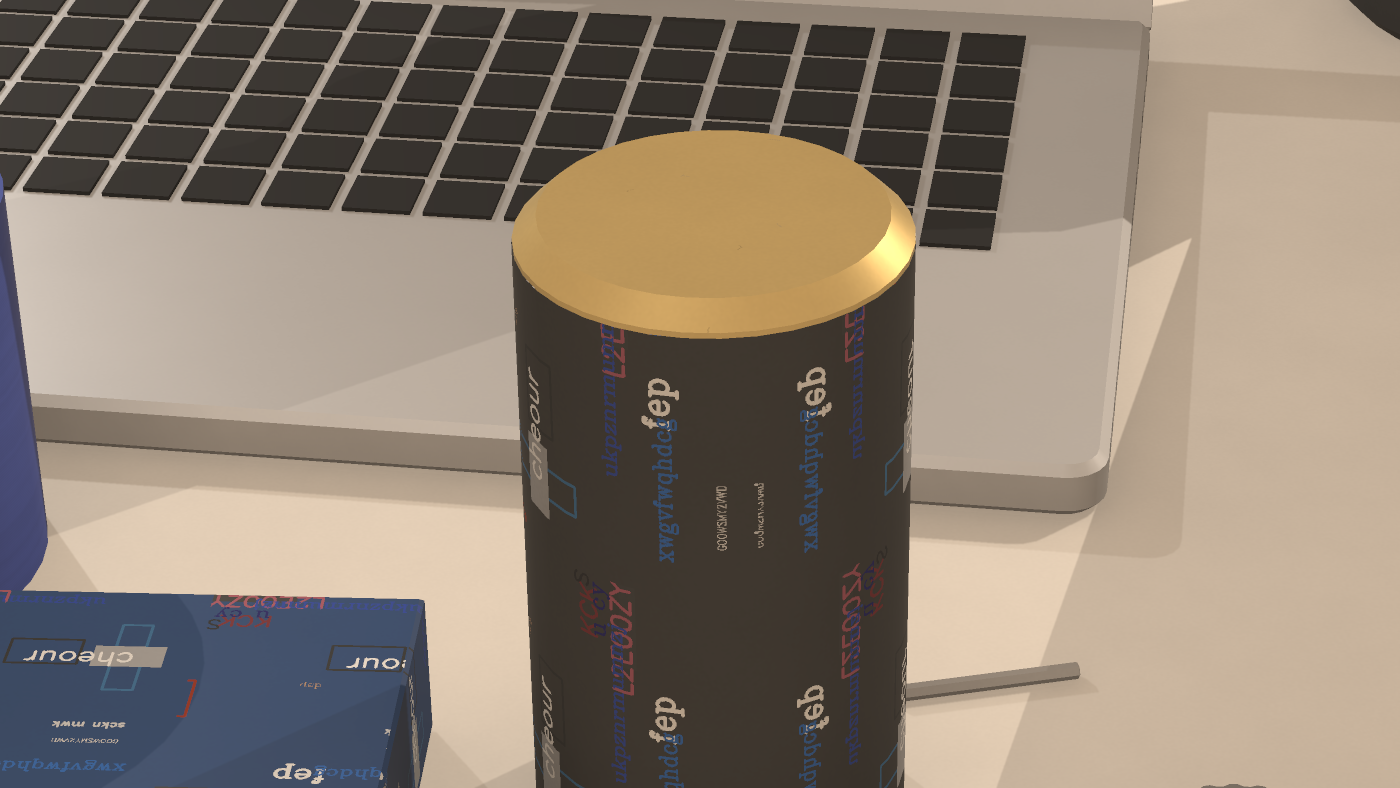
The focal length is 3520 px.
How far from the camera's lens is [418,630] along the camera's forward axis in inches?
25.03

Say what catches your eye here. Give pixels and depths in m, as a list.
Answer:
- laptop (405, 152): 0.832 m

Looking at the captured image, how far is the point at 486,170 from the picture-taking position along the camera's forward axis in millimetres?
823

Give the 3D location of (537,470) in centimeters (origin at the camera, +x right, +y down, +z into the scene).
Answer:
(-2.7, 1.3, 58.2)

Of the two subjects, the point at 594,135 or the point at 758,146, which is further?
the point at 594,135

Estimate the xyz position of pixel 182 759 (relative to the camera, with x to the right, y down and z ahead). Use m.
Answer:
(-0.088, 0.062, 0.602)

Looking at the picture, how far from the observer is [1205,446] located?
740 mm

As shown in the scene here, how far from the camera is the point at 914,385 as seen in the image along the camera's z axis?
0.739 meters

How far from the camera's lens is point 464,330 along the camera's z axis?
761 millimetres

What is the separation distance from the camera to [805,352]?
55.3 cm

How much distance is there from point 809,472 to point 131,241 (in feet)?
0.916

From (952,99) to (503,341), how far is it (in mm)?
153

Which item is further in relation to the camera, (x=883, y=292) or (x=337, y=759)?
(x=337, y=759)

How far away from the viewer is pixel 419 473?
28.92 inches

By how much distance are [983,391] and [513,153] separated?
15.0 cm

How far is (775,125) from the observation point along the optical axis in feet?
2.768

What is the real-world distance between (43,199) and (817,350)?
31.5 cm

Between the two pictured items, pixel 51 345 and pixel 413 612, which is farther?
pixel 51 345
